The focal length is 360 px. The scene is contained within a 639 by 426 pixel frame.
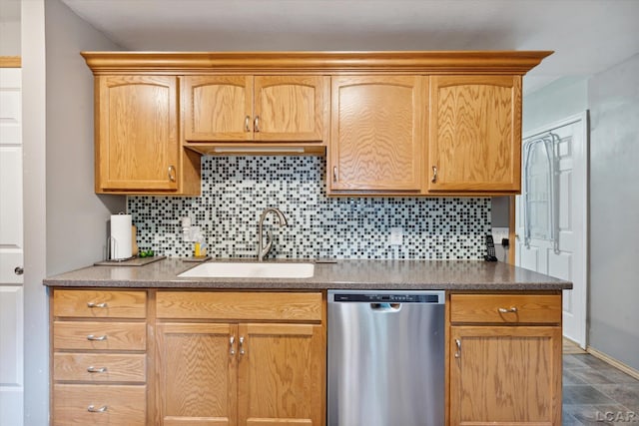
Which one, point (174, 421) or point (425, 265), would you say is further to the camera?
point (425, 265)

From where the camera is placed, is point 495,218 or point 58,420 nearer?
point 58,420

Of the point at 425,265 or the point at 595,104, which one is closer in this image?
the point at 425,265

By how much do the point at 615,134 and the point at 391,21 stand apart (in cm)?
218

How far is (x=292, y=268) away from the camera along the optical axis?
7.68ft

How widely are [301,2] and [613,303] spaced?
328cm

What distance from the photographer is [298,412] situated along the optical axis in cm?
178

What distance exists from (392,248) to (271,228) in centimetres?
85

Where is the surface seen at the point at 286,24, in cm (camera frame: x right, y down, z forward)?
(-20, -113, 217)

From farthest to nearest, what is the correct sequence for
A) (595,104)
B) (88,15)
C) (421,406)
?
1. (595,104)
2. (88,15)
3. (421,406)

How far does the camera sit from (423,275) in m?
1.92

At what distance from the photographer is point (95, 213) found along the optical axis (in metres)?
2.21

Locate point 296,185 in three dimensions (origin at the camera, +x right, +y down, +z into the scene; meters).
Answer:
(-0.16, -0.19, 2.49)

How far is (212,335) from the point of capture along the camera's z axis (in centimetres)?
180

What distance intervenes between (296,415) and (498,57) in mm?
2226

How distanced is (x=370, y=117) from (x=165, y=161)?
126 cm

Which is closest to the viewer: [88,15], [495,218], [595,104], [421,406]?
[421,406]

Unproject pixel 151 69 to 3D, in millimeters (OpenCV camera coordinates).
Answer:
(-995, -850, 2135)

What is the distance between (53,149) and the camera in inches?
73.5

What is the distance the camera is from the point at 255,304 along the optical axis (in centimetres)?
179

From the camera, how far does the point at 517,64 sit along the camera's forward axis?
2.08 meters

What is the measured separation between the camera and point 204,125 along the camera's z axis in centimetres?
215

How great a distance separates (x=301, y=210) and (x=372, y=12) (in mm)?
1274
